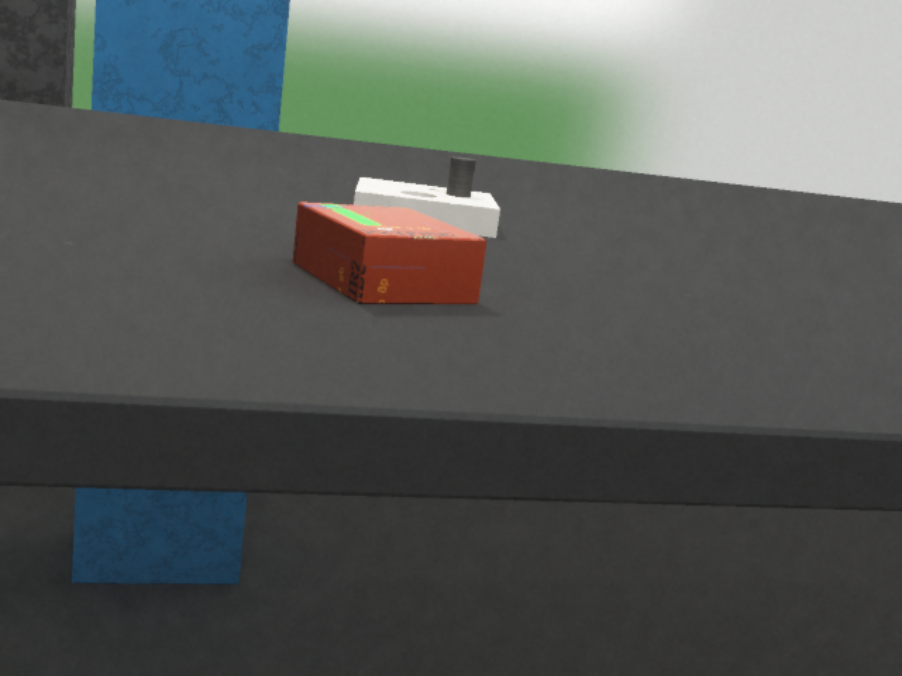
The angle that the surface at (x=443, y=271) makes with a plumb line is 0°.
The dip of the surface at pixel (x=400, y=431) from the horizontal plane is 90°.
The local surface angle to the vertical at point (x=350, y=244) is 0°.
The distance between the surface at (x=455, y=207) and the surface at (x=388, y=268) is 9.0 inches.
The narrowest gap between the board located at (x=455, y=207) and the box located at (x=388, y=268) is 5.2 inches.
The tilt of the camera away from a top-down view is 75°.
